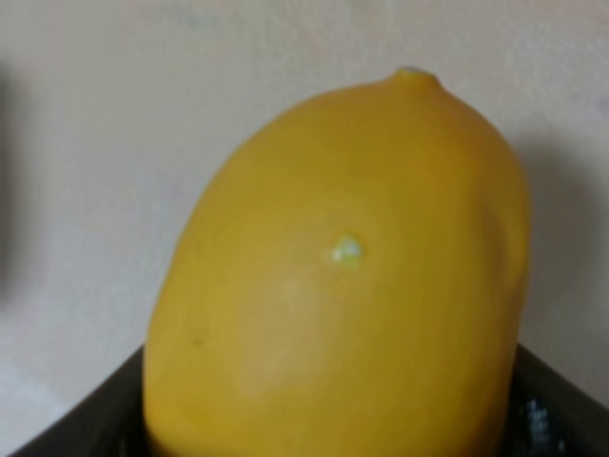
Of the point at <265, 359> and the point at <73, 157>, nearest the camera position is the point at <265, 359>.
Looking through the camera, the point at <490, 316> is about 7.9 centimeters away.
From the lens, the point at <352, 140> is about 8.1 centimeters away.
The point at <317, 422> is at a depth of 7.3 centimeters.
